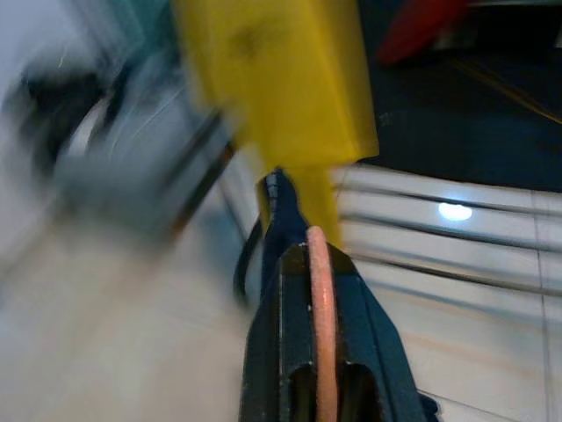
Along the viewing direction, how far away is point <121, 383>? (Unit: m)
Estimated at 0.849 metres.
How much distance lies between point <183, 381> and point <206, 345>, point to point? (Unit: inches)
3.7 inches
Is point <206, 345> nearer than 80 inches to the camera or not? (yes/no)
yes
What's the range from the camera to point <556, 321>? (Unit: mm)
It's roughly 781 millimetres from the lens.
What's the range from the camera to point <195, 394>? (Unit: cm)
The camera is 81.3 centimetres from point <195, 394>.
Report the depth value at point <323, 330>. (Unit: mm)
Approximately 67 millimetres.
